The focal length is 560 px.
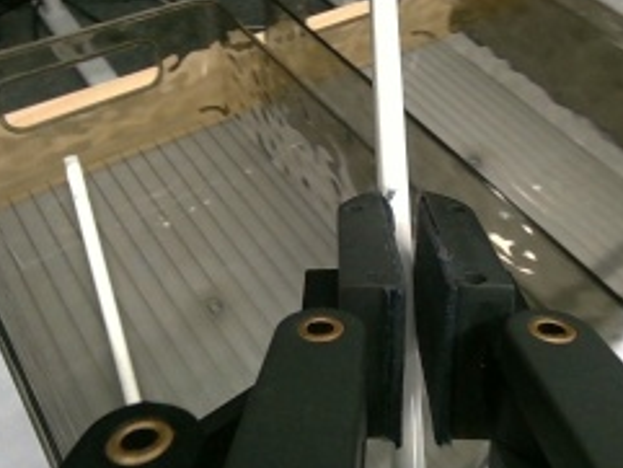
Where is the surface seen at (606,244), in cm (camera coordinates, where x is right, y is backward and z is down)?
(16.9, -30.9, 0.6)

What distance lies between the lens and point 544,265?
22.4 centimetres

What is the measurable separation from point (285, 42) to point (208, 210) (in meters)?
0.106

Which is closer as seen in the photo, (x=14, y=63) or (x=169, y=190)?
(x=14, y=63)

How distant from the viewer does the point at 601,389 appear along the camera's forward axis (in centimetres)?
5.9

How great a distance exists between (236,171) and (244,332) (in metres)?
0.101

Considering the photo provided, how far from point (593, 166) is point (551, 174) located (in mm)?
31

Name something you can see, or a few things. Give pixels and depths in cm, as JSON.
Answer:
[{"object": "thin white chopstick", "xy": [389, 99], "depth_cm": 11.7}, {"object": "ribbed smoky bin", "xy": [47, 127], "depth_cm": 30.5}]

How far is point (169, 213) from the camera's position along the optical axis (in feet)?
1.001

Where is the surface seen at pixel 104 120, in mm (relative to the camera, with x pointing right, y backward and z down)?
(-116, -320, -65)

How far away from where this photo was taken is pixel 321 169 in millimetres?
284

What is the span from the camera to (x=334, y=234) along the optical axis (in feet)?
0.992

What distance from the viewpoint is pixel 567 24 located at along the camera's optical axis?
1.102ft

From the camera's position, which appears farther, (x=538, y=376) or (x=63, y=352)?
(x=63, y=352)

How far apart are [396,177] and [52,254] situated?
23.4cm

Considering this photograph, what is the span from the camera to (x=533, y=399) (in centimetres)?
6.2

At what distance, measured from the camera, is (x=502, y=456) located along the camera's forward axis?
0.074 m

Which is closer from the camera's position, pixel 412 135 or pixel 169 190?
pixel 412 135
